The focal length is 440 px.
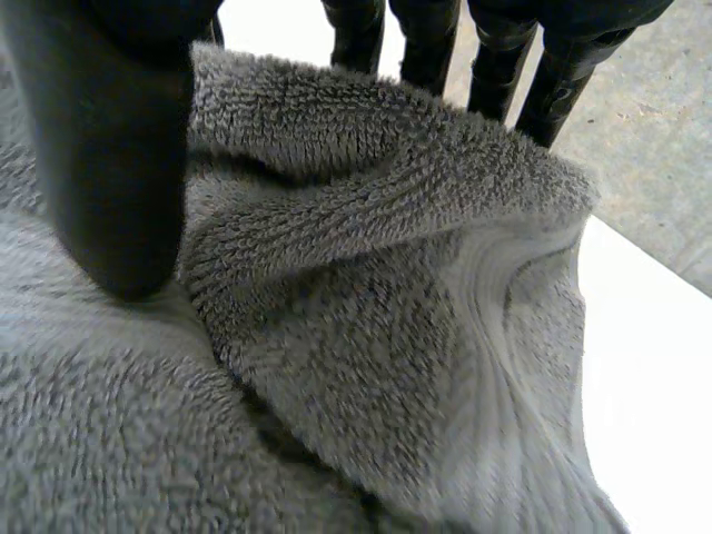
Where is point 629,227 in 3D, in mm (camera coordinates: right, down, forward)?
(362, -47, 569)

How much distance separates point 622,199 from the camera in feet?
1.89

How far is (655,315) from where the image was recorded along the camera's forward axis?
407 mm

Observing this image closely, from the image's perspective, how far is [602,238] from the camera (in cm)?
53.6

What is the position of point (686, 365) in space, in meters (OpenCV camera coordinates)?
(0.271, 0.083, 0.352)

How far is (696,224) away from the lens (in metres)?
0.51

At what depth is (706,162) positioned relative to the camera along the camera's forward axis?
0.50m

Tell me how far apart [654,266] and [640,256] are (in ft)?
0.07

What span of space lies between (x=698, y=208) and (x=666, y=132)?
0.332 ft

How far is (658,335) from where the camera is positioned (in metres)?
0.38

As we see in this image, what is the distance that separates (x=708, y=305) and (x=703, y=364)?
15.4 cm

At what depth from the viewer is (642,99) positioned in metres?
0.56

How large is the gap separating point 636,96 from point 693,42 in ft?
0.24

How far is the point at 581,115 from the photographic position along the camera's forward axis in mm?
617

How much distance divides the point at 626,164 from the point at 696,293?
0.609ft

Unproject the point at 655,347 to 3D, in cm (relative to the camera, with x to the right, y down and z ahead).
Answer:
(25.1, 7.0, 35.9)

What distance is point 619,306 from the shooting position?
1.299 feet
